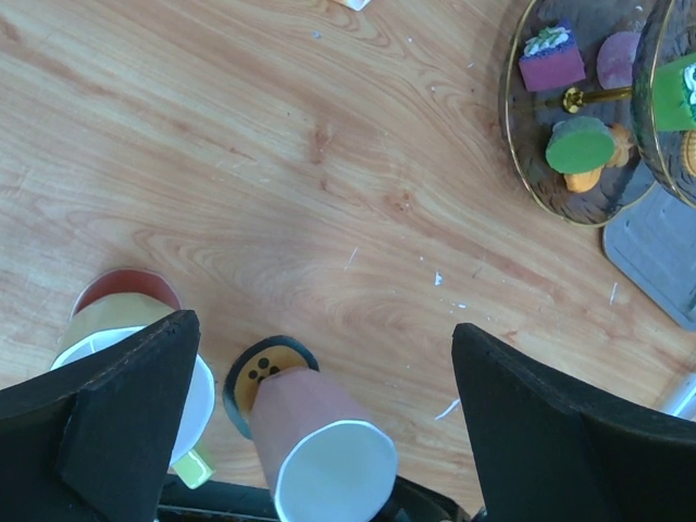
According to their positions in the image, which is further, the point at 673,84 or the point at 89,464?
the point at 673,84

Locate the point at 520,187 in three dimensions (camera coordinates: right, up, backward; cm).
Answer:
(16.8, 7.2, -46.6)

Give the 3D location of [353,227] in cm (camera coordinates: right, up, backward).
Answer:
(0.4, 2.8, -39.3)

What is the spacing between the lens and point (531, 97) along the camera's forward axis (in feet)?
1.47

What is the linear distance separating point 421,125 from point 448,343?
0.21 meters

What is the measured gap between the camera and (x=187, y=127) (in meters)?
0.32

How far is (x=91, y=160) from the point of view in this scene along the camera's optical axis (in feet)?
0.98

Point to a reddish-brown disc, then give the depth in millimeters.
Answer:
(125, 281), 320 millimeters

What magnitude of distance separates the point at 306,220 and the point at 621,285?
0.40m

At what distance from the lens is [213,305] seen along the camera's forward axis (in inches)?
13.86

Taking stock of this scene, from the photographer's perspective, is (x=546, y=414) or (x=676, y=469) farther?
(x=546, y=414)

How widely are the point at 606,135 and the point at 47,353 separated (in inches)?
18.81

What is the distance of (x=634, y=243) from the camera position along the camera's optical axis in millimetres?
556

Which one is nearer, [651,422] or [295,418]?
[651,422]

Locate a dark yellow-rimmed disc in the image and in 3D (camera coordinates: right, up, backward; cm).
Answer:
[261,368], at (-7.0, -8.7, -37.6)

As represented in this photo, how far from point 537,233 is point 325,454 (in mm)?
319

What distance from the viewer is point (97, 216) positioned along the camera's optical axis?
1.007 ft

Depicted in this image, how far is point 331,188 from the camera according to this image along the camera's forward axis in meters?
0.38

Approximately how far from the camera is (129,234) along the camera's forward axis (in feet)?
1.04
